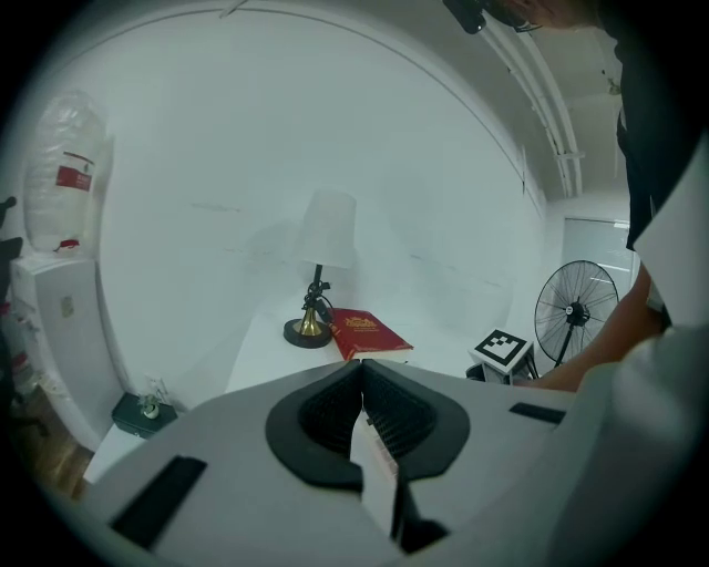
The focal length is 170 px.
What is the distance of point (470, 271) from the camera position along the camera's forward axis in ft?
2.831

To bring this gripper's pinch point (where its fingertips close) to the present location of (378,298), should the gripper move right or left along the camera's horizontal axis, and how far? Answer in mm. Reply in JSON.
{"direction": "right", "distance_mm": 78}

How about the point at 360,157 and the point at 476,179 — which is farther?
the point at 476,179

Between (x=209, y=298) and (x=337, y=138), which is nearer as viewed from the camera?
(x=209, y=298)

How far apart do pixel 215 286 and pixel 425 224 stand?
2.669 ft

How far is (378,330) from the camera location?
479 mm

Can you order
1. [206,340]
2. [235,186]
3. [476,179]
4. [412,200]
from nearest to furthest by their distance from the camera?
[235,186], [206,340], [412,200], [476,179]

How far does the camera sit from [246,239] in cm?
43.2

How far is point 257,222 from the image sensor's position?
435mm

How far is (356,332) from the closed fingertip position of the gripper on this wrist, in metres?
0.336

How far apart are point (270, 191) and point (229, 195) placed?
122 millimetres

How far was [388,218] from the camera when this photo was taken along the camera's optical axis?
1.973 feet

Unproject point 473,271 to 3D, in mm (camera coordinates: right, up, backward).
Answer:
(698, 63, -879)

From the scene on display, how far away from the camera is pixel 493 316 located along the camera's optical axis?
1119 millimetres

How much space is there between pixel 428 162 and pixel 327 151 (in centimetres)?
45.7

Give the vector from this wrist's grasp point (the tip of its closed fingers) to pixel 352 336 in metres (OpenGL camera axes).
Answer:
(-0.017, -0.083, -0.301)

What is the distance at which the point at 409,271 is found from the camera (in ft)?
2.250

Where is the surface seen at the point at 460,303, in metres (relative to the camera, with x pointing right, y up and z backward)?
(0.604, -0.126, -0.880)

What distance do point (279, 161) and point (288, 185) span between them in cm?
8.5

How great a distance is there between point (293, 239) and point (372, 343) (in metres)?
0.379

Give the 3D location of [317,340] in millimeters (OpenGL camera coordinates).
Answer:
(-97, -145, -398)

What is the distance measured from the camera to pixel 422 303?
0.750 metres

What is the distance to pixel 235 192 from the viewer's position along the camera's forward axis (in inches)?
15.27

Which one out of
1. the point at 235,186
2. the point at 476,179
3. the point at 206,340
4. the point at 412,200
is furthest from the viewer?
the point at 476,179

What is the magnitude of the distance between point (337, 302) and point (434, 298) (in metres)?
0.492

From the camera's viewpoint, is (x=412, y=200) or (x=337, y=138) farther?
(x=412, y=200)

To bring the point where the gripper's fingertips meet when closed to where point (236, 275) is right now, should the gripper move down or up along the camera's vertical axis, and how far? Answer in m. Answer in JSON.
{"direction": "up", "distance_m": 0.075}
